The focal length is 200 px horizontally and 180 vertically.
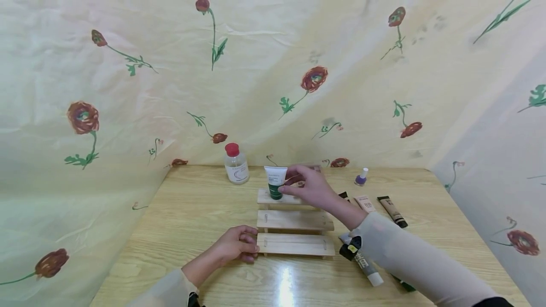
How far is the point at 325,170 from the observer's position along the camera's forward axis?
0.754 metres

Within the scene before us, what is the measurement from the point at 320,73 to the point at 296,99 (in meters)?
0.097

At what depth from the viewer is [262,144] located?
2.326 feet

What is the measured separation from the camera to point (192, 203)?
686 millimetres

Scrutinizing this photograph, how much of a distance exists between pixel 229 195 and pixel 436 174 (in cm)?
73.9

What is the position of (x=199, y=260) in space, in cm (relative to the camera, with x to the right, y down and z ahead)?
(-14.5, 25.8, 43.8)

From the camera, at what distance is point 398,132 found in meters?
0.623

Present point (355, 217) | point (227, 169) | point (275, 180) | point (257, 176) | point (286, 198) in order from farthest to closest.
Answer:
point (257, 176), point (227, 169), point (286, 198), point (275, 180), point (355, 217)

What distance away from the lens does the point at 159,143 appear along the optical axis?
658 millimetres

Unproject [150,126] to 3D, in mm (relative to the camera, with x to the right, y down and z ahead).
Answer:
(-346, -90, 601)

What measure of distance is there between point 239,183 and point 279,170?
300mm

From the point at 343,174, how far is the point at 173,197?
2.026 feet

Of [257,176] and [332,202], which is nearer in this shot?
[332,202]

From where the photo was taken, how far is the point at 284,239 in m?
0.538

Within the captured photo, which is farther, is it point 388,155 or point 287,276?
point 388,155

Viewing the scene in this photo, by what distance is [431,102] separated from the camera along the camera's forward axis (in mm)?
541

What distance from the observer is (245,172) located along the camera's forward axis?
714mm

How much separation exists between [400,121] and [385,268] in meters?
0.452

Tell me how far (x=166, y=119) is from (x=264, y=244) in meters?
0.507

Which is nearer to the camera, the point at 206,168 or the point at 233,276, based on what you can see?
the point at 233,276

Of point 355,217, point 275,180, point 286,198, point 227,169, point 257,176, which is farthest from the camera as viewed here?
point 257,176

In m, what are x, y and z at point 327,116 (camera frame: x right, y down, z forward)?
(0.183, -0.123, 0.600)

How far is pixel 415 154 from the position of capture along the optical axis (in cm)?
69.5
